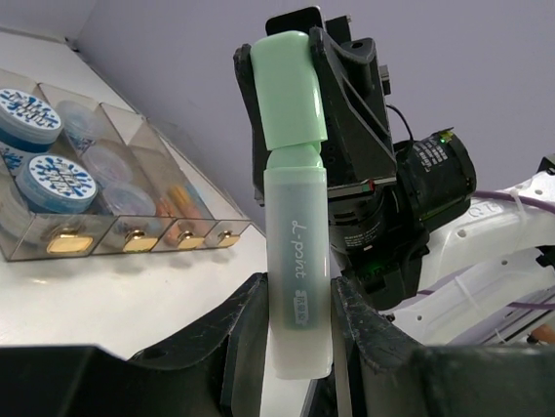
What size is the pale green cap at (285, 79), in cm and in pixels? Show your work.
Real size ~ 4.0 cm
Edge pixels: (278, 34), (297, 144)
Size in pixels = sqrt((297 - 278)**2 + (144 - 34)**2) = 112 px
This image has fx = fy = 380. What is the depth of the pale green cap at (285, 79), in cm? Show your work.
Depth = focal length * real size / size in pixels = 380 * 4.0 / 112 = 13.6 cm
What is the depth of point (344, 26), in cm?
25.3
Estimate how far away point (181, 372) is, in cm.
5.2
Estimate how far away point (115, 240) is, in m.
0.414
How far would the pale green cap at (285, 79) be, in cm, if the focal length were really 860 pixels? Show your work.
Depth = focal length * real size / size in pixels = 860 * 4.0 / 112 = 30.7 cm
